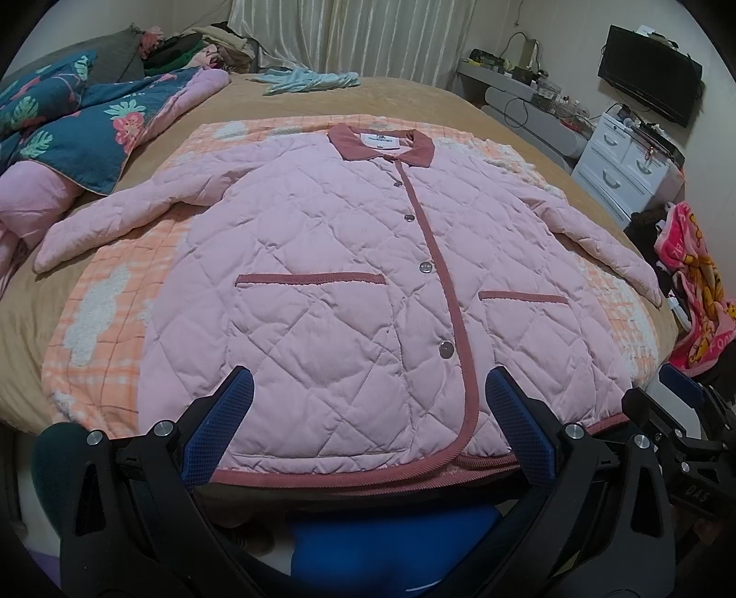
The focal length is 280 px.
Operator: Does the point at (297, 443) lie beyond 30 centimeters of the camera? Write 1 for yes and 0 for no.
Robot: 0
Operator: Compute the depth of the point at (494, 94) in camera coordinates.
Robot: 176.3 centimeters
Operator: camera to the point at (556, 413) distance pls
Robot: 21.8 centimeters
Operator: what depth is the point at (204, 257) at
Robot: 26.3 centimeters
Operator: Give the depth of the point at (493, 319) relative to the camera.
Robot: 27.0 centimeters
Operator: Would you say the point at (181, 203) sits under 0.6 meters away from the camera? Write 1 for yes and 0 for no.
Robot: 1
